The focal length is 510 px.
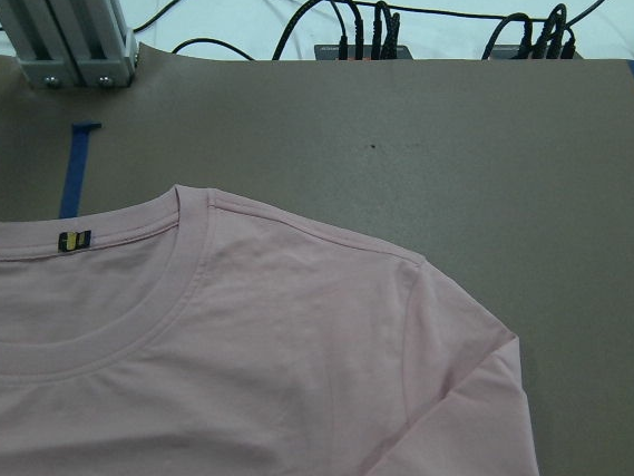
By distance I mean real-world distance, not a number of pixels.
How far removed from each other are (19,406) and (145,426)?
62mm

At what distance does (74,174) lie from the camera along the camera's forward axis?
0.314m

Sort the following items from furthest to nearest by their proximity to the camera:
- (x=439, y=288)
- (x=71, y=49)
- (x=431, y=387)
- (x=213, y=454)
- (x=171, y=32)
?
(x=171, y=32), (x=71, y=49), (x=439, y=288), (x=431, y=387), (x=213, y=454)

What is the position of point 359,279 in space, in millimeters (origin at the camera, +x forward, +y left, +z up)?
(295, -24, -24)

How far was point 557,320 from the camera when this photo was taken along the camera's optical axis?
0.963 feet

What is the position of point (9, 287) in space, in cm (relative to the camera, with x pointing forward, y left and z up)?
(27.8, 16.5, -2.6)

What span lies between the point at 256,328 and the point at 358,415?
0.228 feet

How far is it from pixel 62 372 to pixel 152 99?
0.182m

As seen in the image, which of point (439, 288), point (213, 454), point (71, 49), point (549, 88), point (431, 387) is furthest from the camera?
point (549, 88)

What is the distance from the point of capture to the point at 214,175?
322 mm

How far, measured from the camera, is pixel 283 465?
0.247 metres

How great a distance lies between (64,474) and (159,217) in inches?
5.52

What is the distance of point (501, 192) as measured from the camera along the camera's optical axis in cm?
33.3

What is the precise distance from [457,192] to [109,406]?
0.771ft

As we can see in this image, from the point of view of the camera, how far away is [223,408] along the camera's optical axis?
25.7cm

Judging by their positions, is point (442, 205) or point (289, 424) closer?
point (289, 424)

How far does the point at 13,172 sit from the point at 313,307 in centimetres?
19.8

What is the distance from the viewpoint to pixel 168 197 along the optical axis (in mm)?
311

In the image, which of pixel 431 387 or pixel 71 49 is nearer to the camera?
pixel 431 387

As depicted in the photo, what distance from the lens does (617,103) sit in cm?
37.9

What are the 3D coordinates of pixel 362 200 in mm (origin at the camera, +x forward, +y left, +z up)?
(322, -29, 24)

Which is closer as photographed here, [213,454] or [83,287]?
[213,454]

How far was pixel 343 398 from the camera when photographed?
263 millimetres
